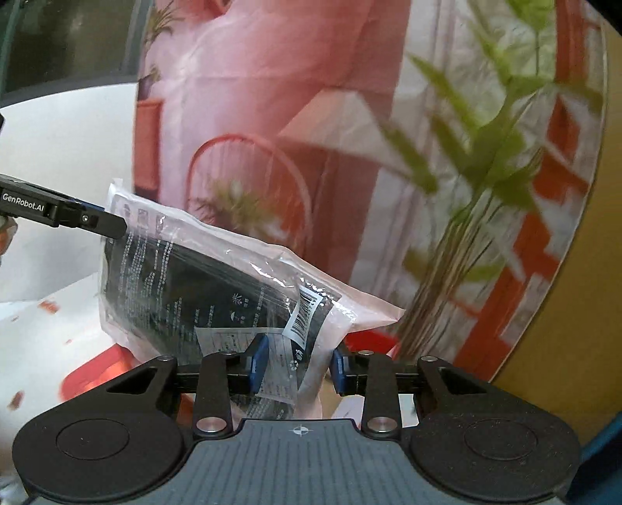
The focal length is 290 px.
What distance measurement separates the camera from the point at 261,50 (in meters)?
0.49

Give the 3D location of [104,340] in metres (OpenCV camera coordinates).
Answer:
(-0.333, 0.119, 0.413)

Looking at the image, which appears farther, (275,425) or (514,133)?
(514,133)

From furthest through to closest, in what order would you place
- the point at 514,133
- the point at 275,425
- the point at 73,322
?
1. the point at 73,322
2. the point at 514,133
3. the point at 275,425

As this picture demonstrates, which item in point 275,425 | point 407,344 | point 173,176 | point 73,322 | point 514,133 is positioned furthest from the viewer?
point 173,176

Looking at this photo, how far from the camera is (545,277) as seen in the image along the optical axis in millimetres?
384

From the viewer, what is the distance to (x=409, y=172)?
46.3 centimetres

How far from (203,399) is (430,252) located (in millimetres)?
510

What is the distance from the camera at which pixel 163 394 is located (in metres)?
0.07

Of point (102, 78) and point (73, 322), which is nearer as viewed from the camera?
point (73, 322)

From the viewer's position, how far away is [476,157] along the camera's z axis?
390mm

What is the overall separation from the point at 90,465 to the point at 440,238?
54.1 centimetres

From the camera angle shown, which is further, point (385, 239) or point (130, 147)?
point (130, 147)

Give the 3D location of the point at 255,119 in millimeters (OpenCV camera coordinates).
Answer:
(-90, -333, 567)

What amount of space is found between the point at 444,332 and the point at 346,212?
311mm

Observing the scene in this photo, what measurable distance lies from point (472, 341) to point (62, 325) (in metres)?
0.80

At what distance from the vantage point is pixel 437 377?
0.243 feet

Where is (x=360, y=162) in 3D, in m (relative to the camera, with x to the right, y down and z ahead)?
(0.117, -0.201, 0.500)

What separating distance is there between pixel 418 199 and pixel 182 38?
755 mm

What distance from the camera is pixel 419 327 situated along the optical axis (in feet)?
1.81

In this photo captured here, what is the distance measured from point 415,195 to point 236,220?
1.375ft

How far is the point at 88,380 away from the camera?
0.34 metres

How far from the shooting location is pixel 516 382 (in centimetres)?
45.5
